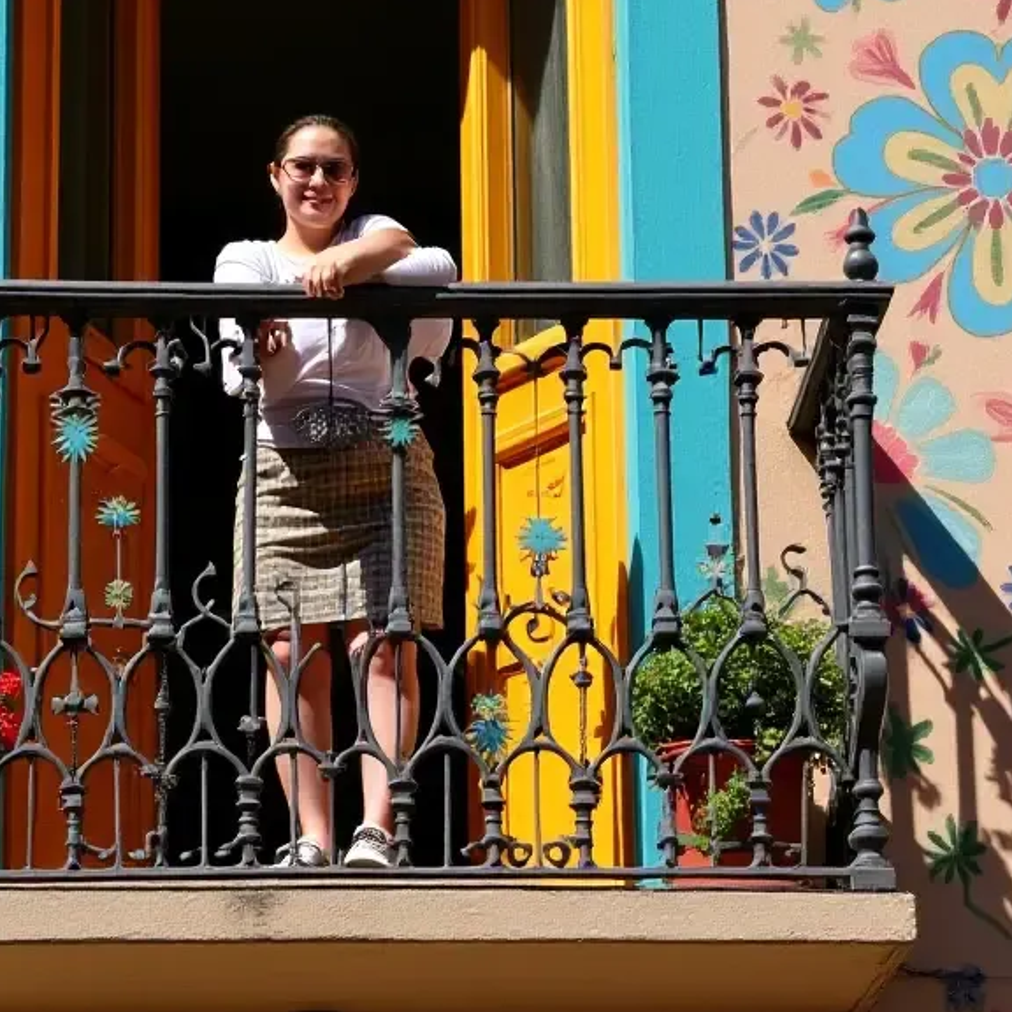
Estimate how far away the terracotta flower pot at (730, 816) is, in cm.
779.7
